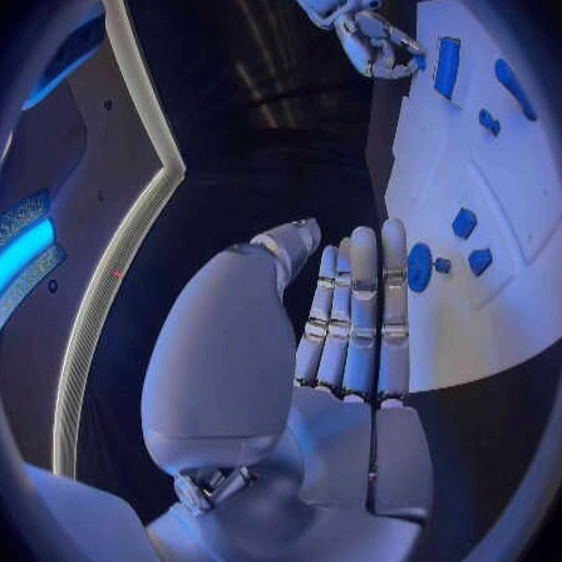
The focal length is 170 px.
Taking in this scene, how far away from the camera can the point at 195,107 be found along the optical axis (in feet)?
3.495

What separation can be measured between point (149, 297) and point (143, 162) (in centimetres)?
104.4

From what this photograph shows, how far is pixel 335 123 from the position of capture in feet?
2.896

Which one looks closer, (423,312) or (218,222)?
(423,312)

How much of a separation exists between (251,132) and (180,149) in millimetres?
876

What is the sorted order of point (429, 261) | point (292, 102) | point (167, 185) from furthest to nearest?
point (167, 185) > point (292, 102) > point (429, 261)

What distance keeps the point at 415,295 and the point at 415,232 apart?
0.082 m

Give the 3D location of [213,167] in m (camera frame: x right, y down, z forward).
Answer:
(-0.578, -0.789, 1.290)

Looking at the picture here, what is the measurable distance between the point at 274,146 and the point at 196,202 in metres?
0.673

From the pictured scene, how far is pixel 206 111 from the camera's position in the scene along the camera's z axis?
1078 millimetres

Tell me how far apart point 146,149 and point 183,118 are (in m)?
0.421

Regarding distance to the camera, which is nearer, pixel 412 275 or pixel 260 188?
pixel 412 275

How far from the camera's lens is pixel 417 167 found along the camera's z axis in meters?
0.205

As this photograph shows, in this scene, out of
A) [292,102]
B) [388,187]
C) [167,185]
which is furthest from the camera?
[167,185]

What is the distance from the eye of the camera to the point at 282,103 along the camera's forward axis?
91.2 centimetres

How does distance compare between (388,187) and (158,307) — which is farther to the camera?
(158,307)

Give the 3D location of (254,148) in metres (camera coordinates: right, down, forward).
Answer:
(-0.209, -0.826, 1.172)

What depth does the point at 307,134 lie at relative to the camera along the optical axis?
99.0 centimetres

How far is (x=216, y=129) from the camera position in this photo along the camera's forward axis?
116.1 centimetres

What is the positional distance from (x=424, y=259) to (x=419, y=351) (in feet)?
0.355

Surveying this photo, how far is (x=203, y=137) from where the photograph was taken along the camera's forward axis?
1.230 meters

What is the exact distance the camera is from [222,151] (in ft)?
4.145

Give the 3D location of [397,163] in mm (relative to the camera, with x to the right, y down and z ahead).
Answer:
(249, -204, 285)
